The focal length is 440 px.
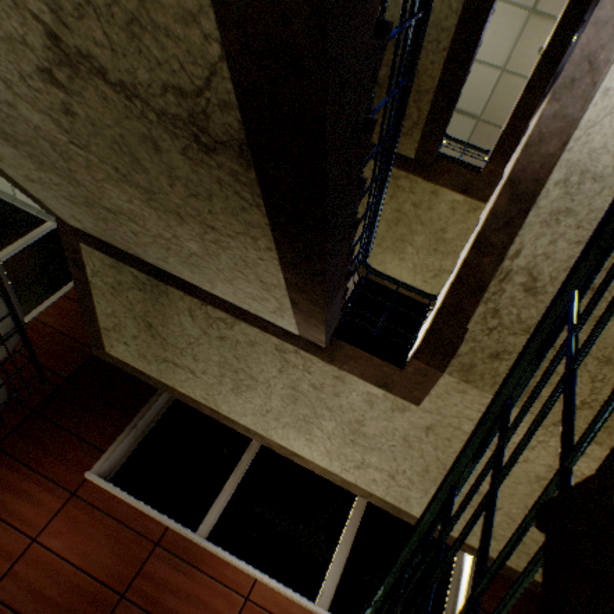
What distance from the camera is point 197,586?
3.91 meters

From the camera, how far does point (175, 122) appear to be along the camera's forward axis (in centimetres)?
129

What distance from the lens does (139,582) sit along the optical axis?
12.6ft

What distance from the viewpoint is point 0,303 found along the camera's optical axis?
4105 millimetres

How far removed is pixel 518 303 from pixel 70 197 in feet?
9.89

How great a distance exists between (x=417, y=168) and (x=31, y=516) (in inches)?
233

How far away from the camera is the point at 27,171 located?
275 centimetres

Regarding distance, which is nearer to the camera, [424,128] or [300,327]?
[300,327]

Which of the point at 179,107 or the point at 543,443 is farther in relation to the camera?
the point at 543,443

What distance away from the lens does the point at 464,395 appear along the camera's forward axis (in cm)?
324

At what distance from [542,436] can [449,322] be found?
41.8 inches

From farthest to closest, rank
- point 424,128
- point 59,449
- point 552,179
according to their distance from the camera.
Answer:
point 424,128
point 59,449
point 552,179

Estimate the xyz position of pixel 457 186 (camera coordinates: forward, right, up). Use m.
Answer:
(5.96, 1.93, 1.51)

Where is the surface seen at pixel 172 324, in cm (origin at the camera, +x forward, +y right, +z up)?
(425, -131, -19)

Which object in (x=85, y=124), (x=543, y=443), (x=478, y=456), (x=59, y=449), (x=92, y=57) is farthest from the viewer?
(x=59, y=449)

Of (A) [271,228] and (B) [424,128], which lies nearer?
(A) [271,228]

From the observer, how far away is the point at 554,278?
2955mm

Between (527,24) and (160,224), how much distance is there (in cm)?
954

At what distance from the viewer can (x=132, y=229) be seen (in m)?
2.85

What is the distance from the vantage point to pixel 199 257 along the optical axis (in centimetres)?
268

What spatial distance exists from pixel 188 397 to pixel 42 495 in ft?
5.67

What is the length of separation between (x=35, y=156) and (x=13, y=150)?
234 millimetres

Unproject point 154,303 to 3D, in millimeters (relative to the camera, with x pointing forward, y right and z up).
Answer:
(4159, -1447, 13)
